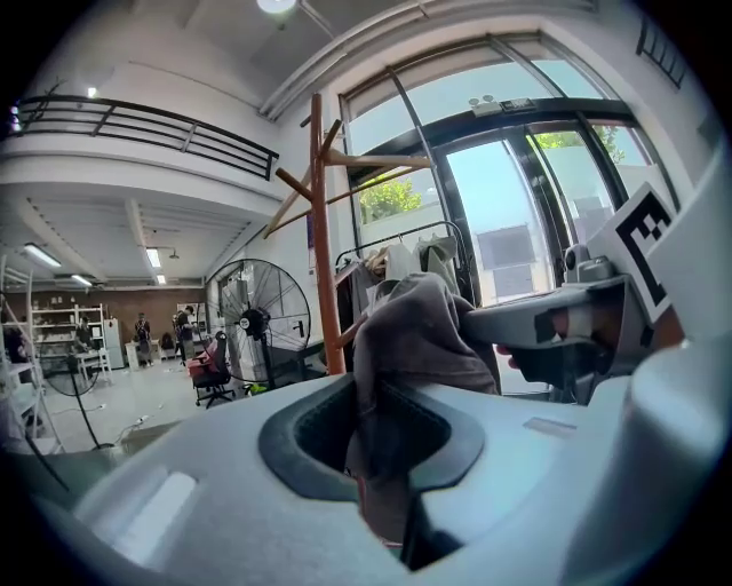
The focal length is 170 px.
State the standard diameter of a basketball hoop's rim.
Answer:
18 inches (about 46 cm)
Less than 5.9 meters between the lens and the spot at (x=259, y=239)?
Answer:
yes
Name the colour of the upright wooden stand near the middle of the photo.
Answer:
Reddish brown
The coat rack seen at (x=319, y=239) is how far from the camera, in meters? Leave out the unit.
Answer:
0.3
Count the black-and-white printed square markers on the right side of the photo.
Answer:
One
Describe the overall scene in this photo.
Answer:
A wide fisheye view shows a bright, high-ceilinged indoor space with a wooden stand, hanging clothes and large windows and glass doors on the right. Pale gripper parts fill the foreground, with a dark greyish cloth just beyond them. In the background on the left there are shelves, fans, an office chair and a few people.
